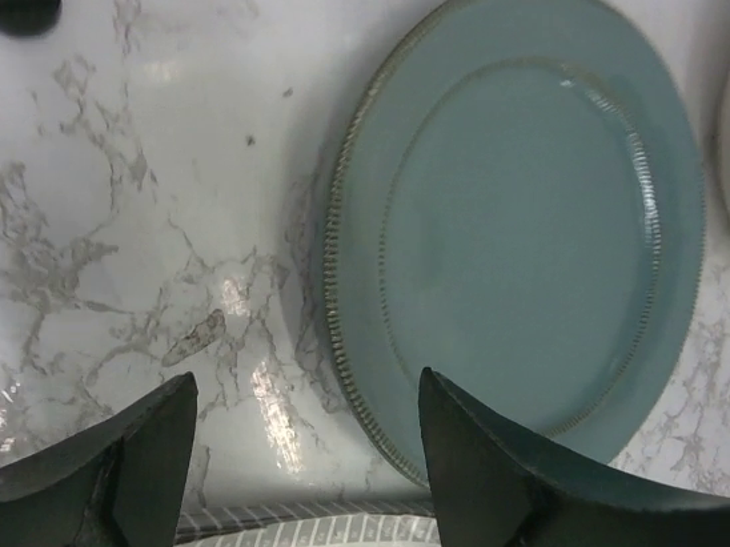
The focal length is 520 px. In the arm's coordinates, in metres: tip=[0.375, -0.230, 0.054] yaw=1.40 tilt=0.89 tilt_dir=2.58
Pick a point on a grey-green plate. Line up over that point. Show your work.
Grey-green plate: pixel (501, 253)
Going straight down, the gripper lands at: (252, 362)
Offset right in the picture: about 0.118 m
Offset up in the picture: about 0.042 m
Picture right, in the arm's axes = (cos(yaw), sin(yaw)) = (cos(1.40), sin(1.40)) = (0.170, 0.985)
Picture up, in the arm's axes = (-sin(yaw), cos(yaw)) = (-0.985, 0.170)
Move = offset right * picture right + offset up * picture up = 0.118 * (0.170, 0.985) + 0.042 * (-0.985, 0.170) = (-0.021, 0.123) m
New position = tip + move = (0.375, -0.230) + (-0.021, 0.123) = (0.354, -0.107) m
Distance to move = sqrt((-0.021)^2 + 0.123^2) = 0.125 m
Lined up already (within 0.02 m)? 0.125 >= 0.02, so no
